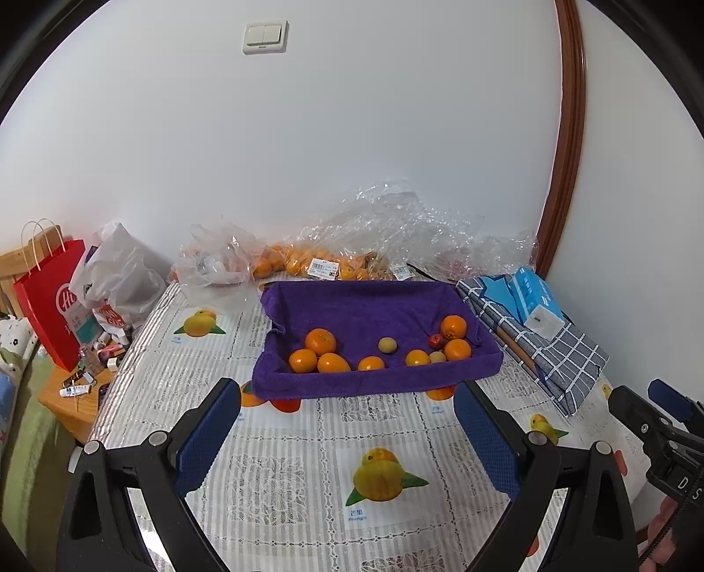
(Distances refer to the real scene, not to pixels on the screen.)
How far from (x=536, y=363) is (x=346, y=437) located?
318 millimetres

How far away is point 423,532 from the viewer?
0.184 meters

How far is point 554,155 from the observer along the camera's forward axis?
518mm

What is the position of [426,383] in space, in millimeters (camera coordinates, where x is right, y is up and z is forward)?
(104, -103, 335)

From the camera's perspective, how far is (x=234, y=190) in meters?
0.518

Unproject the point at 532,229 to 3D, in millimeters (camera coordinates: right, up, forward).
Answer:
(554, 226, 651)

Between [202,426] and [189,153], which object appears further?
[189,153]

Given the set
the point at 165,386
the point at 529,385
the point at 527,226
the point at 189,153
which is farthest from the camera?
the point at 527,226

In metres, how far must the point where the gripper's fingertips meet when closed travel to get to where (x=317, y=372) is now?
0.181

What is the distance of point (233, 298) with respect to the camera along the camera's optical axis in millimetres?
456

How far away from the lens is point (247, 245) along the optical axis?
442mm

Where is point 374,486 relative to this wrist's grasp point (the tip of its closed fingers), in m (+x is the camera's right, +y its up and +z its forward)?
(0.027, -0.147, 0.096)

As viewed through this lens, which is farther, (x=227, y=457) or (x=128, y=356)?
(x=128, y=356)

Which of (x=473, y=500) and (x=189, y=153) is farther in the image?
(x=189, y=153)

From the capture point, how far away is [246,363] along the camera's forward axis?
34.4 cm

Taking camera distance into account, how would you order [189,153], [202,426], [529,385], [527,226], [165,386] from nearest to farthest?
[202,426]
[165,386]
[529,385]
[189,153]
[527,226]

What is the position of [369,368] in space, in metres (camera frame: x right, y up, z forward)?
(0.027, -0.078, 0.331)

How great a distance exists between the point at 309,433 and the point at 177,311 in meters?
0.317

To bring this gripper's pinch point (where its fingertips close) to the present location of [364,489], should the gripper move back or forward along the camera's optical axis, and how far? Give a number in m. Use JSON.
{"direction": "forward", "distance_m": 0.093}

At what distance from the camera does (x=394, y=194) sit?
0.568 metres

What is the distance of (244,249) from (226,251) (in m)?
0.052

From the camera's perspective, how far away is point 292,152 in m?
0.492

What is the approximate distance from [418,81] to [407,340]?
1.774ft

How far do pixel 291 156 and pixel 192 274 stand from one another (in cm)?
32.0

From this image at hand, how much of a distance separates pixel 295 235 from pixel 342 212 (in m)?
0.115

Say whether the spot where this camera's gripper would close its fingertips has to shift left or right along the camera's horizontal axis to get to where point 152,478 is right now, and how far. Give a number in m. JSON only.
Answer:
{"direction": "left", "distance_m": 0.051}

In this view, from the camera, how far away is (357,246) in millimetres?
571
